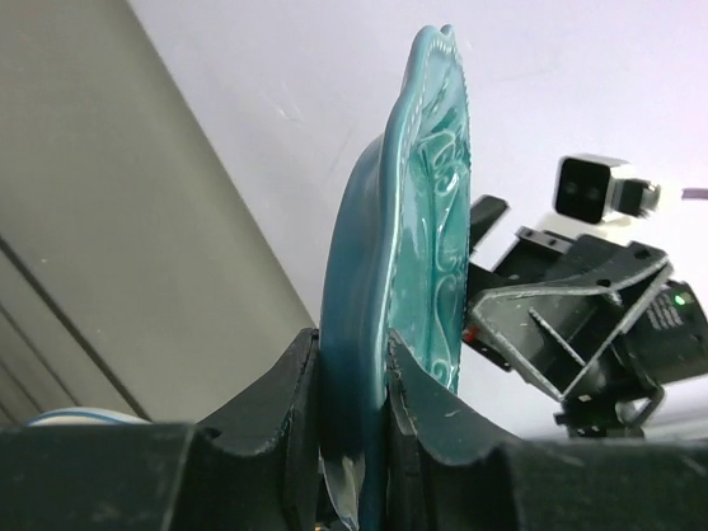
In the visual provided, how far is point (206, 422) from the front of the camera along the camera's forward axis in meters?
0.079

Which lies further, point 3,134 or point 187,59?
point 187,59

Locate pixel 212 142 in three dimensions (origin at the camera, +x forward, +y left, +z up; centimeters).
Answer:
(78.3, 22.3, 19.3)

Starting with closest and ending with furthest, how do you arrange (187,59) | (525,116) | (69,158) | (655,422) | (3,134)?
(3,134) → (69,158) → (525,116) → (187,59) → (655,422)

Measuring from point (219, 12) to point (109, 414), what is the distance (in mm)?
602

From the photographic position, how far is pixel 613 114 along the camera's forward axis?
0.628 meters

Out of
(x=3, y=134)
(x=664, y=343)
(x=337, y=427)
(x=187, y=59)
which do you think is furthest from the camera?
(x=187, y=59)

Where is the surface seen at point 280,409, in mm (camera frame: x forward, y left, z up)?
(84, 13, -25)

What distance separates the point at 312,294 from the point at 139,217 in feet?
1.112

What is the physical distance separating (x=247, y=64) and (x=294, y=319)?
391 millimetres

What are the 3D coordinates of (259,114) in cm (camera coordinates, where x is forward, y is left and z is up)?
(74.8, 14.2, 22.6)

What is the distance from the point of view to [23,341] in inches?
16.68

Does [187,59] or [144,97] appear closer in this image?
[144,97]

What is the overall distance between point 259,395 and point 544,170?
665mm

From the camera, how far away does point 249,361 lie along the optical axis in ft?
2.200

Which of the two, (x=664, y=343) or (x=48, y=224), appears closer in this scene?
(x=664, y=343)

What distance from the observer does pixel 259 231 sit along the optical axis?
2.626ft

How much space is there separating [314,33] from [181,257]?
1.159 ft

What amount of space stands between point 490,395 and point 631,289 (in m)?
0.626

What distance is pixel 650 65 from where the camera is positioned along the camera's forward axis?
23.45 inches

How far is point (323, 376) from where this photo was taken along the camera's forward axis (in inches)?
4.61

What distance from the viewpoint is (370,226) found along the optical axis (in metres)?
0.117

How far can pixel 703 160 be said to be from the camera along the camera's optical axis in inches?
24.44
